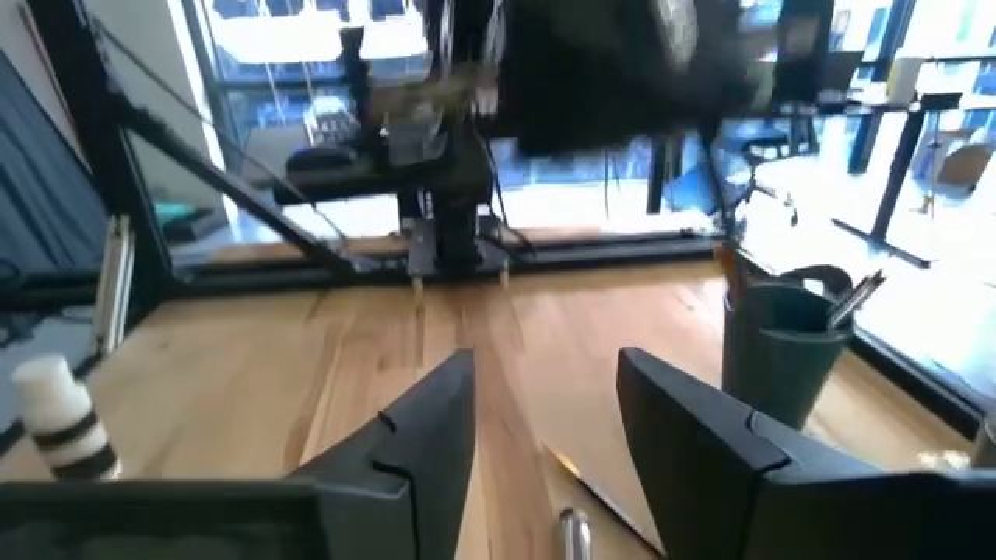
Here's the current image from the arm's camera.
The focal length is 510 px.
**Question:** Which of the teal cup and the white cap at [42, 375] is closer to the fingertips of the robot arm?
**Answer:** teal cup

